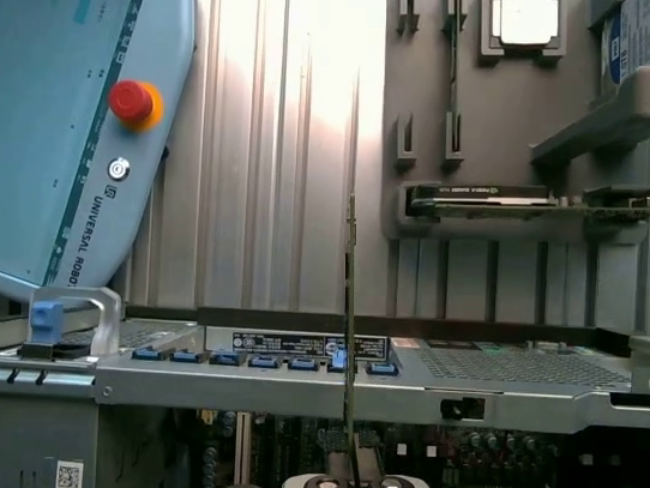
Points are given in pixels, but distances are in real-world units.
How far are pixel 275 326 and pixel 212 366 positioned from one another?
137 millimetres

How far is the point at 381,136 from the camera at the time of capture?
38.7cm

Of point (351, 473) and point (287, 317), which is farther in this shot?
point (287, 317)

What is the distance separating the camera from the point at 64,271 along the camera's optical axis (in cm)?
36.3

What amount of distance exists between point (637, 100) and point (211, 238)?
30.3 cm

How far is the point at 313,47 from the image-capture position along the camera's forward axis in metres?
0.398

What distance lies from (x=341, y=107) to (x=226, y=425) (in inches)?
10.66

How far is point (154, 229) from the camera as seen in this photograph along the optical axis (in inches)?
15.56

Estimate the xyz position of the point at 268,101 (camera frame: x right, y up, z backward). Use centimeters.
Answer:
(-4.7, 11.8, -39.7)

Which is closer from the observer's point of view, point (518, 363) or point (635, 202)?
point (518, 363)

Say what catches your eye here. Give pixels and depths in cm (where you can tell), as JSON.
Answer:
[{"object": "red stop button", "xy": [131, 100], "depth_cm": 34.1}, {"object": "teach pendant", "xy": [29, 151], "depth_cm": 37.3}, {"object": "ram", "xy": [350, 329]}]

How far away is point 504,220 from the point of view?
0.376 meters

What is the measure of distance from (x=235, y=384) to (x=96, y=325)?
7.00 inches

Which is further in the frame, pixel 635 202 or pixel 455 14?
pixel 455 14

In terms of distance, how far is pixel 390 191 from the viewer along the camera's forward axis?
14.98 inches

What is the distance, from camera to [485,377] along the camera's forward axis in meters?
0.242

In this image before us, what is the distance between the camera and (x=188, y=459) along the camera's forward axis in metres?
0.357

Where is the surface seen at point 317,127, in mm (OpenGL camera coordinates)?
(-6, 95, -393)
